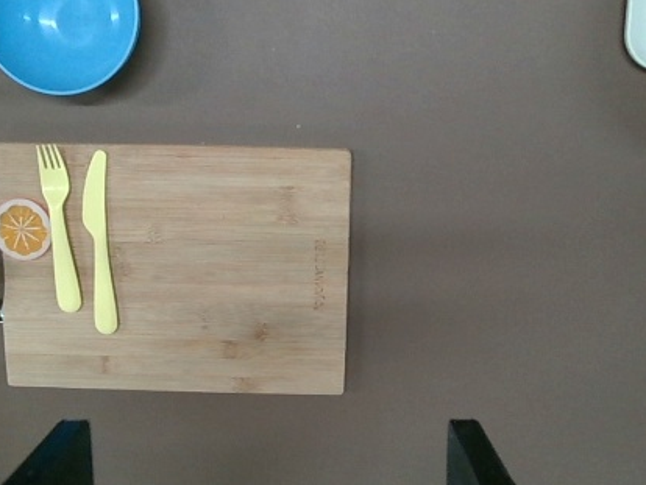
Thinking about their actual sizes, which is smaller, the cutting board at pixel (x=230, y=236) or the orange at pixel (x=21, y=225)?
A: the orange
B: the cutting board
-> A
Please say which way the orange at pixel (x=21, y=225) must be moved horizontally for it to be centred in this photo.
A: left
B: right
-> B
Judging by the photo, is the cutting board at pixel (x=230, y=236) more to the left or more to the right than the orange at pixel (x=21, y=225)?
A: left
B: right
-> B
